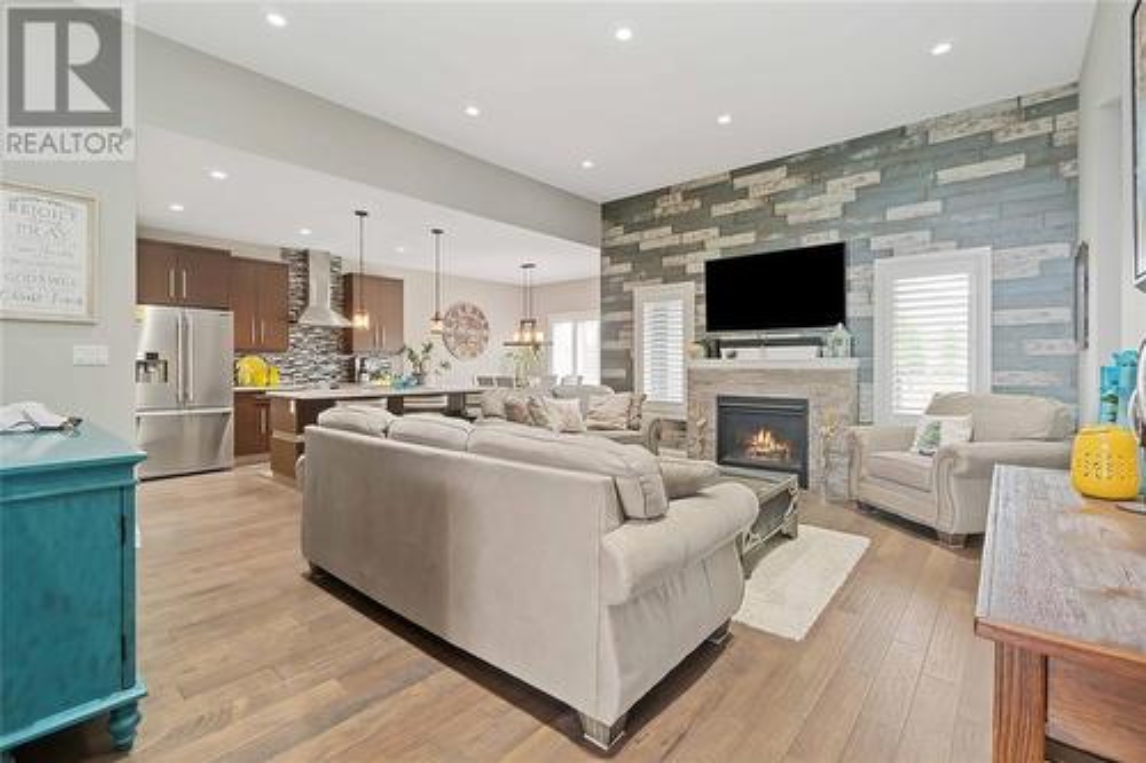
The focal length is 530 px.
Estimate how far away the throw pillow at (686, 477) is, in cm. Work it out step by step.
Edges: (661, 475), (719, 475)
Physical span: about 22.6 cm
Apparent span = 719 - 661 = 58 px
Depth = focal length * physical span / apparent span = 530 * 22.6 / 58 = 206.5 cm
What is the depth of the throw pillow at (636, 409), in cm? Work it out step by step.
Edges: (639, 393), (632, 429)
Physical span: about 38.6 cm
Apparent span = sqrt((639 - 632)^2 + (429 - 393)^2) = 37 px
Depth = focal length * physical span / apparent span = 530 * 38.6 / 37 = 552.9 cm
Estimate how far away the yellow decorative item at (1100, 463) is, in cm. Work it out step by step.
Edges: (1105, 424), (1105, 500)
Physical span: about 20.1 cm
Apparent span = 500 - 424 = 76 px
Depth = focal length * physical span / apparent span = 530 * 20.1 / 76 = 140.2 cm
